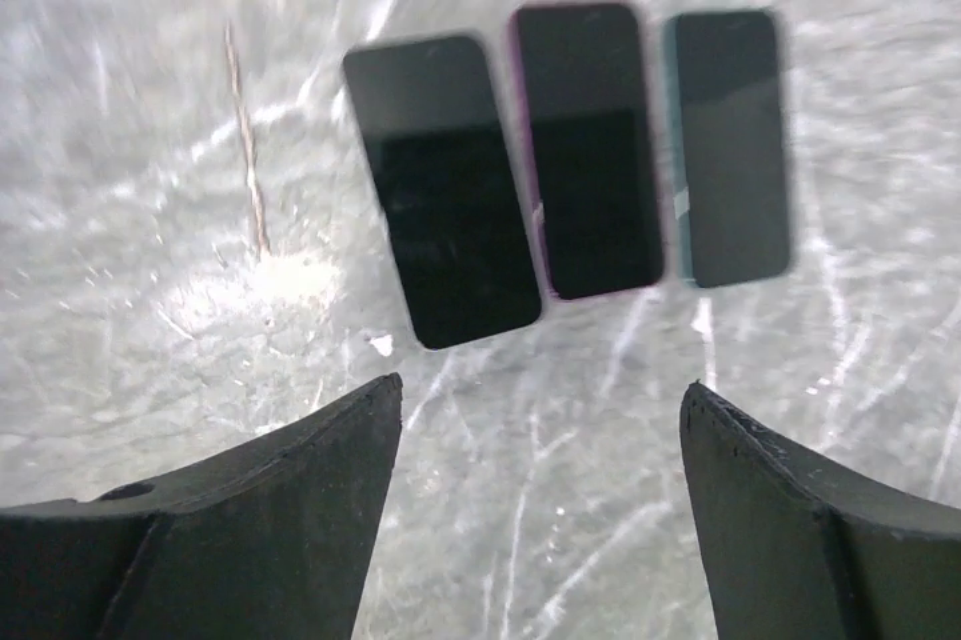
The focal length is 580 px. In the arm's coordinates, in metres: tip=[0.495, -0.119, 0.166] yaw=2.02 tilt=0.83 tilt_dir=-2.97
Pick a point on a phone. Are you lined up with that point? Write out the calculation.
Phone: at (422, 92)
Where the gripper would land if lowered vertically: (466, 328)
Offset right in the picture ~ -0.022 m
Offset up in the picture ~ 0.114 m
Picture right, in the arm's axes = (cos(yaw), sin(yaw)) = (cos(2.02), sin(2.02)) = (-0.434, 0.901)
Picture up, in the arm's axes = (-sin(yaw), cos(yaw)) = (-0.901, -0.434)
Move = offset right * picture right + offset up * picture up = -0.022 * (-0.434, 0.901) + 0.114 * (-0.901, -0.434) = (-0.093, -0.069) m
New position = tip + move = (0.495, -0.119) + (-0.093, -0.069) = (0.402, -0.188) m
Length of the move = sqrt((-0.093)**2 + (-0.069)**2) = 0.116 m
Lined up (within 0.02 m)? 0.116 >= 0.02, so no
